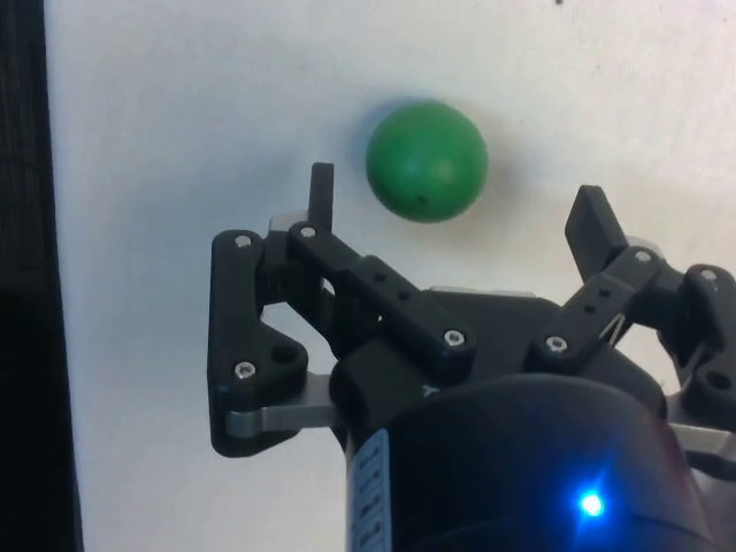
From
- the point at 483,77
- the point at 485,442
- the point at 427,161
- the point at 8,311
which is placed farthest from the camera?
the point at 8,311

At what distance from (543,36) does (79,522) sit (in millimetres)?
406

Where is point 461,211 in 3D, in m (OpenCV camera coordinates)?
(0.033, -0.028, 0.251)

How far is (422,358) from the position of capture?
0.455ft

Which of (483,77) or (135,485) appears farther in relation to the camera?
(135,485)

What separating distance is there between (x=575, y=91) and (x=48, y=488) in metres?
1.185

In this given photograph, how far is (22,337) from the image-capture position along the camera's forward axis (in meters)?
1.338

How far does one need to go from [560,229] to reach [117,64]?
0.609 ft

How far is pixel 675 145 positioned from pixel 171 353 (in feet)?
0.814

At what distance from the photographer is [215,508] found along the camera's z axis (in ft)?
1.443

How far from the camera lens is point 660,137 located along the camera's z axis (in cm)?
26.7

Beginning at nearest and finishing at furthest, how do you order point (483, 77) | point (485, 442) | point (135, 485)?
point (485, 442) < point (483, 77) < point (135, 485)

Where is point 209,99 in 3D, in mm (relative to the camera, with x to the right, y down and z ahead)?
(-61, -72, 265)

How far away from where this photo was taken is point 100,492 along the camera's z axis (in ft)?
1.422

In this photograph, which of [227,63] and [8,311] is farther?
[8,311]

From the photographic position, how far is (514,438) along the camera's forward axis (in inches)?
4.28

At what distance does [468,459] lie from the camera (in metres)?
0.108

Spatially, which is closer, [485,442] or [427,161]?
[485,442]

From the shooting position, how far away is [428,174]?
9.27 inches

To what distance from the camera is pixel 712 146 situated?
0.882 ft

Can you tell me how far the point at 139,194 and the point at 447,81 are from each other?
5.33 inches

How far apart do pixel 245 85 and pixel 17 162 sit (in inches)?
40.70

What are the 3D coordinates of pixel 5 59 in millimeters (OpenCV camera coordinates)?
(-541, -341, 1045)
